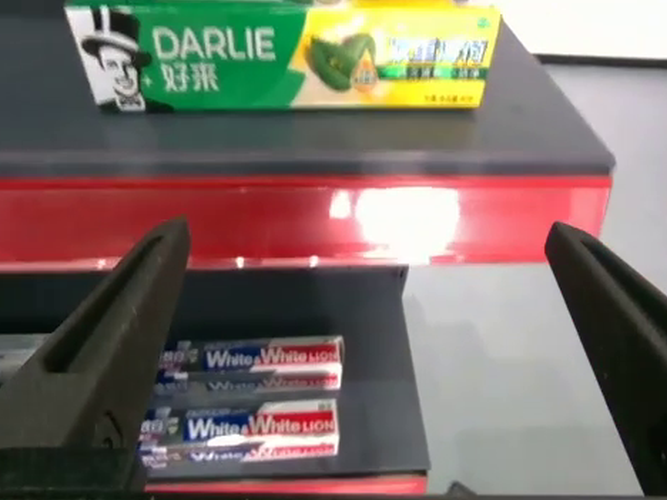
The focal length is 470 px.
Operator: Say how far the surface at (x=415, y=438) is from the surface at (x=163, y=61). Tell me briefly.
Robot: Best guess: 47.6 centimetres.
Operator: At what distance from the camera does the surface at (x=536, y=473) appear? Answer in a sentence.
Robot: It's 100.2 centimetres away.
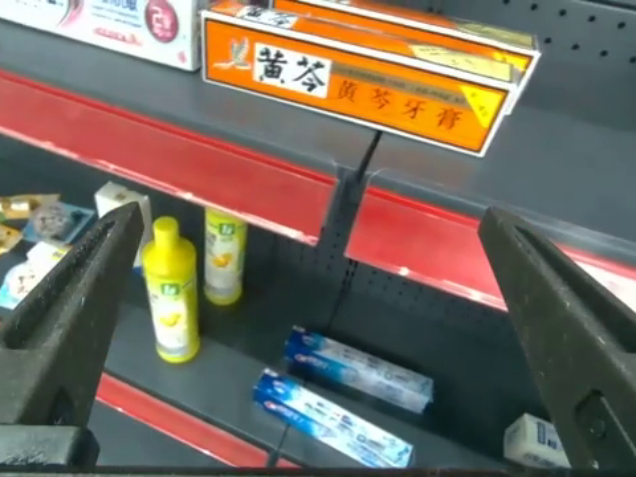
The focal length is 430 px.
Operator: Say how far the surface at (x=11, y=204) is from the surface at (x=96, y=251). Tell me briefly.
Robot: Best guess: 77.9 centimetres.
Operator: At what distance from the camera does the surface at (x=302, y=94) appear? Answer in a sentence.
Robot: It's 28.5 centimetres away.
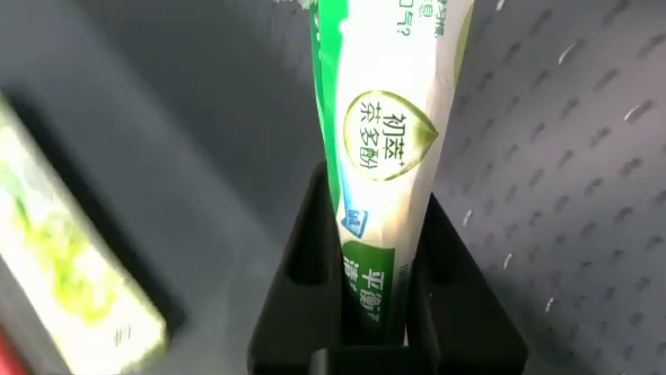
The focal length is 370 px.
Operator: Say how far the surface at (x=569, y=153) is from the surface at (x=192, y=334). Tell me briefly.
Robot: Best guess: 28.1 centimetres.
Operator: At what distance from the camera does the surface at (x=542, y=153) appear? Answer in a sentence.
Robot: It's 25.1 centimetres away.
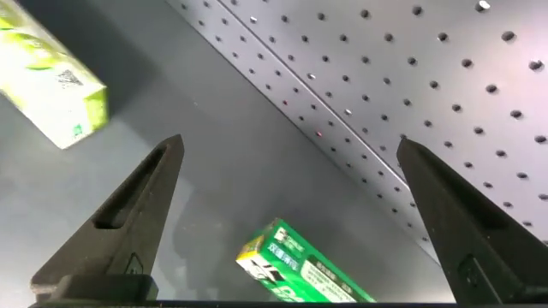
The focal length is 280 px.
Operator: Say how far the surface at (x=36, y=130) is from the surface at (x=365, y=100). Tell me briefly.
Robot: Best guess: 27.6 centimetres.
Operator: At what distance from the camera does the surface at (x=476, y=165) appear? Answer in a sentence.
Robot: It's 24.6 centimetres away.
